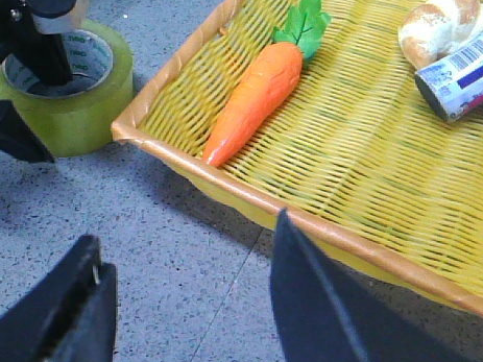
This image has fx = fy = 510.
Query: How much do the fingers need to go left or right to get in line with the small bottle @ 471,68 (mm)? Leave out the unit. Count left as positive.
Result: -210
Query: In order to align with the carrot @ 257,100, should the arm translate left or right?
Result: right
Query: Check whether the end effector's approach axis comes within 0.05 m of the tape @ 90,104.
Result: No
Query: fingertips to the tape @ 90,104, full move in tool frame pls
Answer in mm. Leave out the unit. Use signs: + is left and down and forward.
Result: [68, 40, 244]
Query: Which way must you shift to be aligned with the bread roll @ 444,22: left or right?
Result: right
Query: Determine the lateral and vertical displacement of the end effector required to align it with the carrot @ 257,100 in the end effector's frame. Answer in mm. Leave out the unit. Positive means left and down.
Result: [-52, 42]
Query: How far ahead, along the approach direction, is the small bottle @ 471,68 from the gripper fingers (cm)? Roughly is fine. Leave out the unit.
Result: 28
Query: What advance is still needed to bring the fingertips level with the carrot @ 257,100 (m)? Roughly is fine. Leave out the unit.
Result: 0.26
